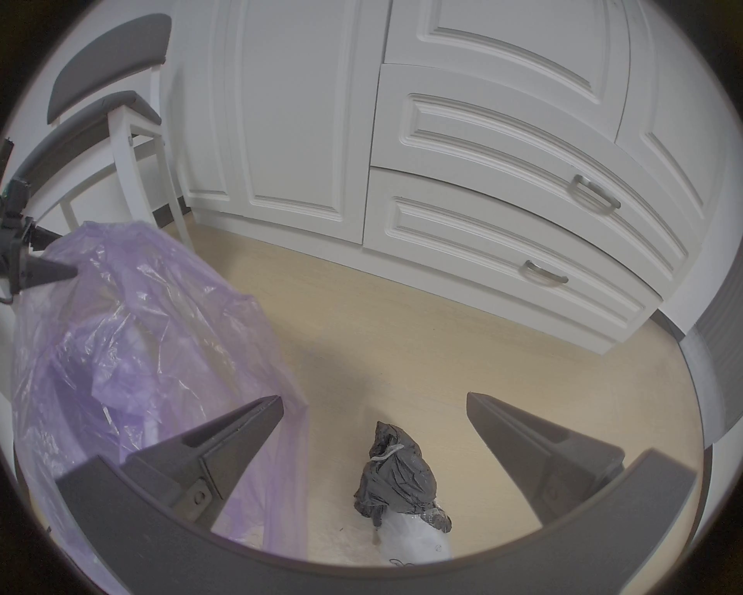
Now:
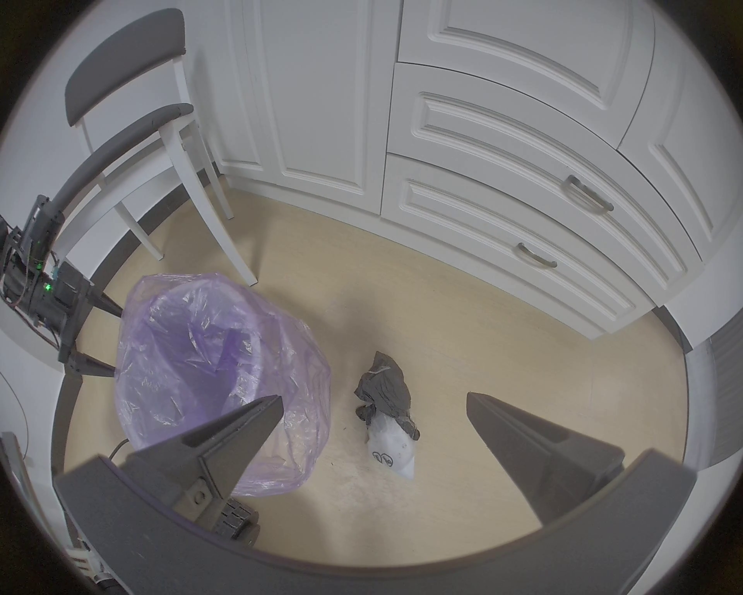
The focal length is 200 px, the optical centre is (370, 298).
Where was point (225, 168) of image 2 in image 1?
[191, 200]
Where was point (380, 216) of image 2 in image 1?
[363, 246]
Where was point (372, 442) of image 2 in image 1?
[386, 547]
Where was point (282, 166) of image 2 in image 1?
[250, 194]
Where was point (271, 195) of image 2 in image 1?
[238, 230]
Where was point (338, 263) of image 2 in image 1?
[314, 304]
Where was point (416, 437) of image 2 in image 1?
[448, 528]
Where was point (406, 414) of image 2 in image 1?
[433, 505]
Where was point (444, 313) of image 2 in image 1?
[451, 355]
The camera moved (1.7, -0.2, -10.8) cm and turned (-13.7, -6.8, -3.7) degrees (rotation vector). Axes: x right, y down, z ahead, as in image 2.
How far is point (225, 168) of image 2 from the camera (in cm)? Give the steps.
In image 1: (191, 200)
Lens distortion: too large to triangulate
Estimated depth ~ 63.5 cm
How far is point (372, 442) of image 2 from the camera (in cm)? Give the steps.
In image 1: (386, 547)
Lens distortion: too large to triangulate
Estimated depth ~ 29.8 cm
